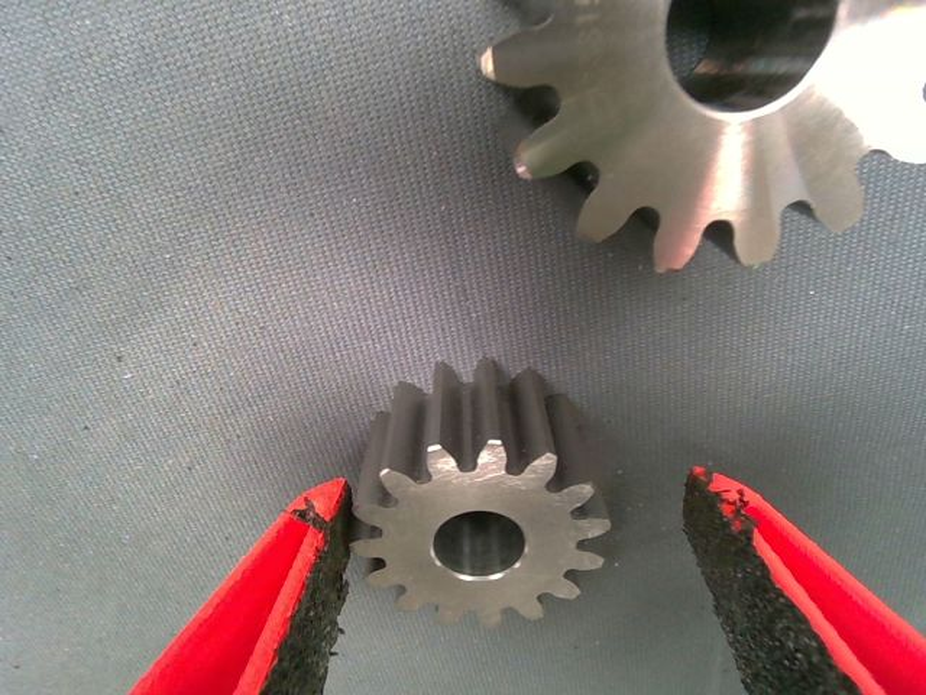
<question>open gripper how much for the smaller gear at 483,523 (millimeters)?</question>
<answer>My estimate is 39 mm.</answer>
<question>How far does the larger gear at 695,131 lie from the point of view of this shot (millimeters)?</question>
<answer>I'd say 58 mm.</answer>
